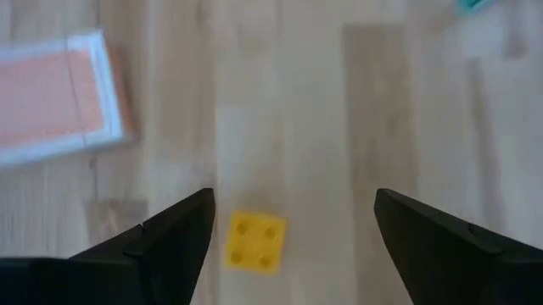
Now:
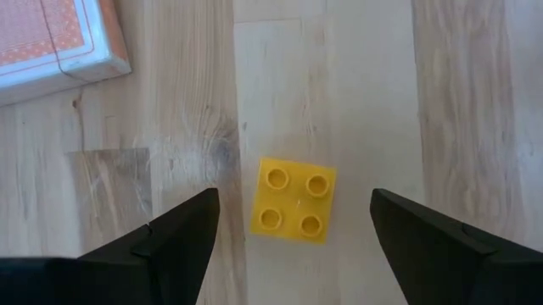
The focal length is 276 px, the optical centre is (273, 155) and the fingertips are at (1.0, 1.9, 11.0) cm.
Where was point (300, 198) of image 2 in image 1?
[258, 243]
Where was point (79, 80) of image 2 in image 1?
[97, 148]
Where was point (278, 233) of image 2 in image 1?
[243, 267]
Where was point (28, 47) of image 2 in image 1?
[63, 129]
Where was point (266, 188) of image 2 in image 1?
[235, 236]
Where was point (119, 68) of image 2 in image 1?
[127, 139]
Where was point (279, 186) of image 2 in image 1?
[244, 234]
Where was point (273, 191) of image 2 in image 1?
[240, 237]
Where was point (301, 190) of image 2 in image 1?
[260, 237]
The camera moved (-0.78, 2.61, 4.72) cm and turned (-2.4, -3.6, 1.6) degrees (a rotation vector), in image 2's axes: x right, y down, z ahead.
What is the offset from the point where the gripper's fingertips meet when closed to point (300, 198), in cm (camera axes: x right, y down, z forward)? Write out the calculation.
In image 1: (258, 243)
Lens distortion: small
With the camera's turn undone = (258, 243) rotated by (2.4, 3.6, -1.6) degrees = (278, 230)
Shift in y = 230 − 198 = 32 px
Pixels from centre = 230 − 155 = 75 px
Depth = (focal length × move down − pixels from centre × move ahead) / shift = (276 × 2.61 − 75 × 4.72) / 32 = (720.36 − 354) / 32 = 366.36 / 32 = 11.4 cm
Right of the camera = (x − centre x) × depth / focal length = (300 − 273) × 11.4 / 276 = 1.1 cm
Down from the camera = (y − centre y) × depth / focal length = (198 − 155) × 11.4 / 276 = 1.8 cm
Offset = (right, down, depth) − fingertips = (1.1, 1.8, 11.4) − (1.0, 1.9, 11.0) = (0.1, -0.1, 0.4) cm
Between the fingers? yes
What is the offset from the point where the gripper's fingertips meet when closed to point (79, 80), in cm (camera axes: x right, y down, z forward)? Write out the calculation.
In image 1: (97, 148)
Lens distortion: small
With the camera's turn undone = (97, 148) rotated by (2.4, 3.6, -1.6) degrees = (120, 141)
Shift in y = 141 − 80 = 61 px
Pixels from centre = 141 − 155 = -14 px
Depth = (focal length × move down − pixels from centre × move ahead) / shift = (276 × 2.61 − (-14) × 4.72) / 61 = (720.36 − (-66.08)) / 61 = 786.44 / 61 = 12.9 cm
Right of the camera ≈ -9.2 cm
Down from the camera ≈ -3.6 cm
Offset = (right, down, depth) − fingertips = (-9.2, -3.6, 12.9) − (1.0, 1.9, 11.0) = (-10.2, -5.5, 1.9) cm
Between the fingers? no
